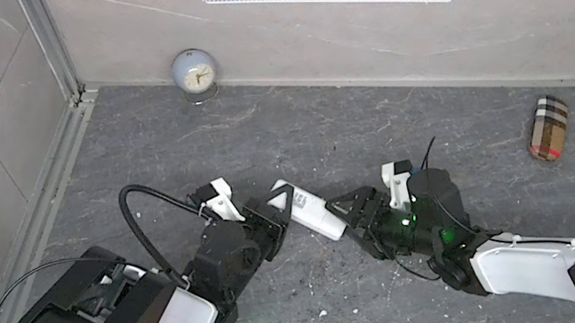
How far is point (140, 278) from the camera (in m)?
0.56
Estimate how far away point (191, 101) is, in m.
1.20
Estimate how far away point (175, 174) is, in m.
1.09
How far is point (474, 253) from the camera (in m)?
0.70
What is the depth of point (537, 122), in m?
1.13
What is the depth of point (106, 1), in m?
1.10
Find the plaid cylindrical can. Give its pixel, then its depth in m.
(549, 118), 1.132 m
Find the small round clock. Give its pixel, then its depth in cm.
(192, 69), 115.7 cm
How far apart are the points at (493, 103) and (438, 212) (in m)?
0.54
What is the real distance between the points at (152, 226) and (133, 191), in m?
0.22
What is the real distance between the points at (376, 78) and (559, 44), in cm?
38.6
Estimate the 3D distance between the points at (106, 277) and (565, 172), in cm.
86.5
